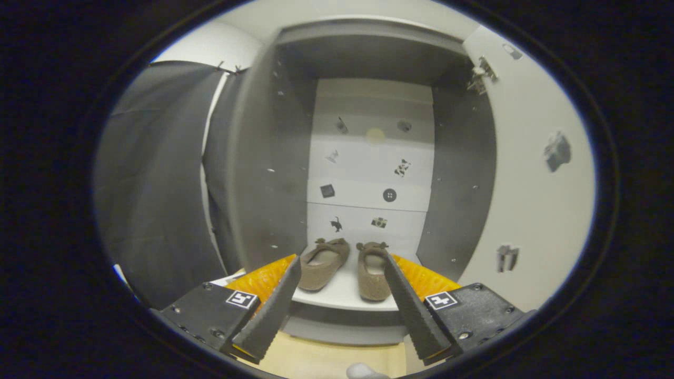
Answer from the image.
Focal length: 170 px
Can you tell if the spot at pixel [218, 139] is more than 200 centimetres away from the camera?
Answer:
No.
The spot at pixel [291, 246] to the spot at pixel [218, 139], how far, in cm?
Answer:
82.1
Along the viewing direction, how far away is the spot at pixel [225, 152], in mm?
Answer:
741
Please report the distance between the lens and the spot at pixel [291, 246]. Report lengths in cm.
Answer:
40.5
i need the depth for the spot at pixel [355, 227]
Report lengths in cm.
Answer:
50.1
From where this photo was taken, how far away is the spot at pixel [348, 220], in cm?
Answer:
50.0
